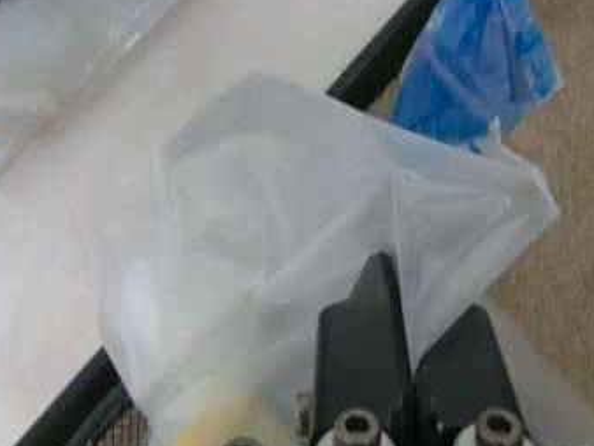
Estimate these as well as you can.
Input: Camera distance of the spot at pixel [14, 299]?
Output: 0.414 m.
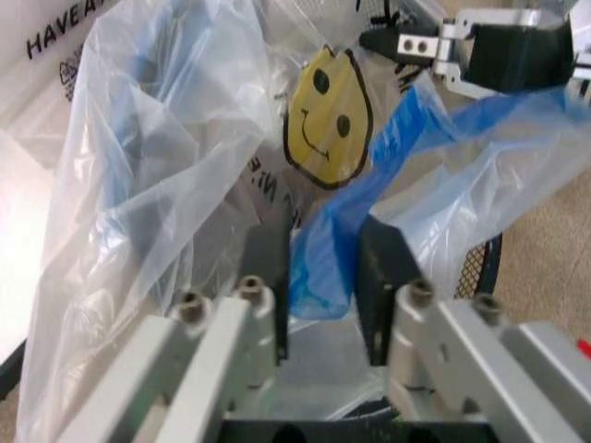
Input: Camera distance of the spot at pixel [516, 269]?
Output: 0.558 m.
